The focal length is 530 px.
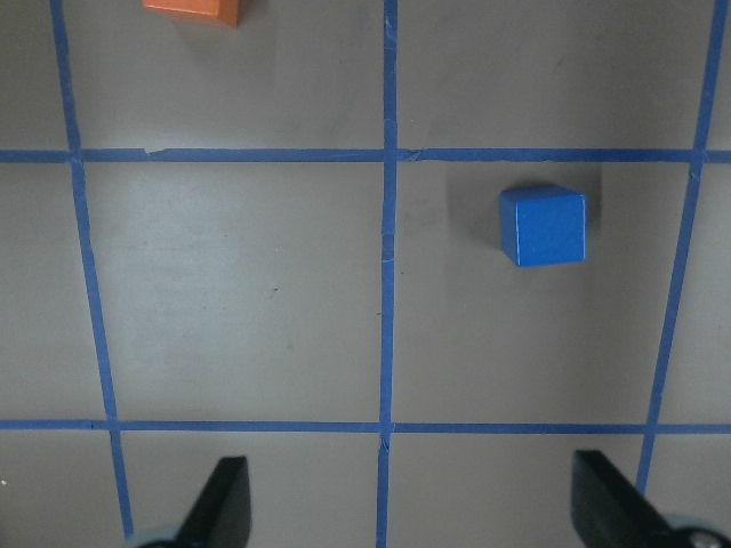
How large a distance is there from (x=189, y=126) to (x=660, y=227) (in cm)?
38.0

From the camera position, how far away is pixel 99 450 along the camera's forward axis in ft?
1.601

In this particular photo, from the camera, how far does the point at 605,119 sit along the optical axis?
40.1 centimetres

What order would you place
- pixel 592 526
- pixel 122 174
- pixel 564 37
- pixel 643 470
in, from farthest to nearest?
pixel 643 470 > pixel 122 174 > pixel 564 37 > pixel 592 526

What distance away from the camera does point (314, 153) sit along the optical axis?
41.1 cm

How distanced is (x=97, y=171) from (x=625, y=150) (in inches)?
16.18

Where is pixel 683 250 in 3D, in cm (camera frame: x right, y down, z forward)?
(25.8, -2.1, 43.0)

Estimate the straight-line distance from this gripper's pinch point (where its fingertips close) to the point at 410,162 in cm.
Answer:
29.2

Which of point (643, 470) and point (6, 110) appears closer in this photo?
point (6, 110)

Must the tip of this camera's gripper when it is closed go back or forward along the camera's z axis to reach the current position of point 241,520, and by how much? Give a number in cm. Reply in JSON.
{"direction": "back", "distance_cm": 2.3}

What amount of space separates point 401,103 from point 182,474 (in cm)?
38.6

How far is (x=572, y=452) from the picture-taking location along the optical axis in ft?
1.595

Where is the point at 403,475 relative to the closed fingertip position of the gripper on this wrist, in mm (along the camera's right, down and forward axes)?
(22, 129, 335)

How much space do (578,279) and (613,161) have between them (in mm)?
97

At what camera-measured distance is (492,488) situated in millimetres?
498

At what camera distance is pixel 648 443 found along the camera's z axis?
1.581 ft

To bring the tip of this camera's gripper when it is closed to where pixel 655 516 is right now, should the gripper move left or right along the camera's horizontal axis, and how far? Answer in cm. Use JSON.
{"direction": "right", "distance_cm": 4.9}

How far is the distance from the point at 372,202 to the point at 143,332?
226 mm

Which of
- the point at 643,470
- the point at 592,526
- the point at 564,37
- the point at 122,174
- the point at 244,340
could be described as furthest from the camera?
the point at 643,470

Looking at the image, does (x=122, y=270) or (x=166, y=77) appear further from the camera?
(x=122, y=270)

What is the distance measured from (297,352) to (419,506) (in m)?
0.195

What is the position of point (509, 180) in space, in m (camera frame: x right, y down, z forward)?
(0.112, -0.074, 0.415)

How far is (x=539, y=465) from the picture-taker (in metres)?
0.491

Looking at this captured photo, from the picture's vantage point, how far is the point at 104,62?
393 millimetres

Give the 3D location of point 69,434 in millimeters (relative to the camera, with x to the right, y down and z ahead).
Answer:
(-272, 145, 484)

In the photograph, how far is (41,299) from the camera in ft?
1.466

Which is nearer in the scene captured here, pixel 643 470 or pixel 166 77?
pixel 166 77
